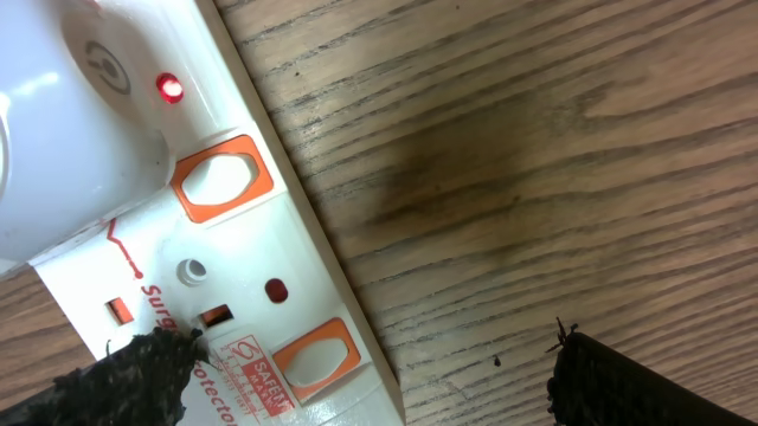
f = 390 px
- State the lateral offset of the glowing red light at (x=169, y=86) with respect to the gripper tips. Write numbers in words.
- Left two inches.
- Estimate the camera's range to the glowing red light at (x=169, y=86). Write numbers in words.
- Three inches.
